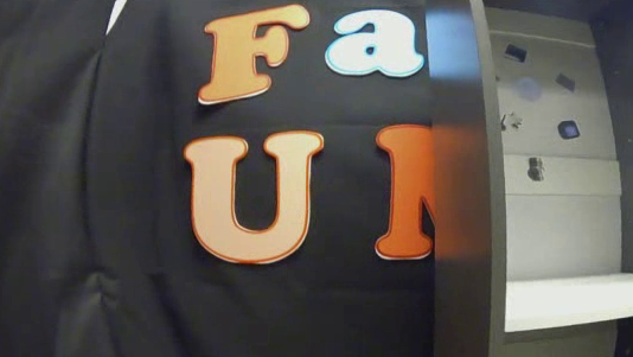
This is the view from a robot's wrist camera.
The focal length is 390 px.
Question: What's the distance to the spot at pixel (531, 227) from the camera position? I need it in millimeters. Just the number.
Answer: 572

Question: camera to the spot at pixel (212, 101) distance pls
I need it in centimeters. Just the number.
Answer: 87.1

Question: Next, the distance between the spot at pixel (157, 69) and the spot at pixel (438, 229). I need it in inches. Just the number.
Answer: 33.0

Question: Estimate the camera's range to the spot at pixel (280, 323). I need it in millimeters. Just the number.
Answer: 754

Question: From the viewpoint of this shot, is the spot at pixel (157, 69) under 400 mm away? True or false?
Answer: False

